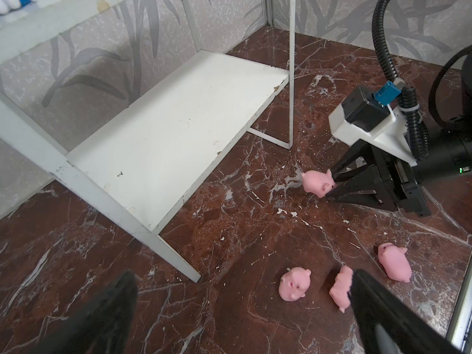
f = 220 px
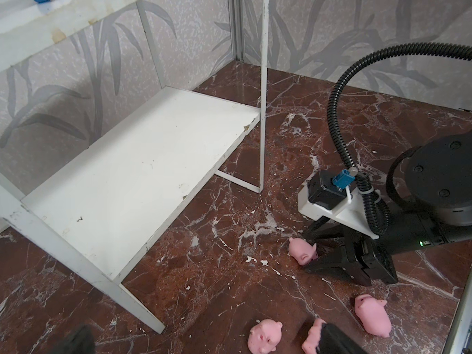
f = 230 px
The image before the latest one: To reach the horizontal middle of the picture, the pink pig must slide left.
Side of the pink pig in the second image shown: right.
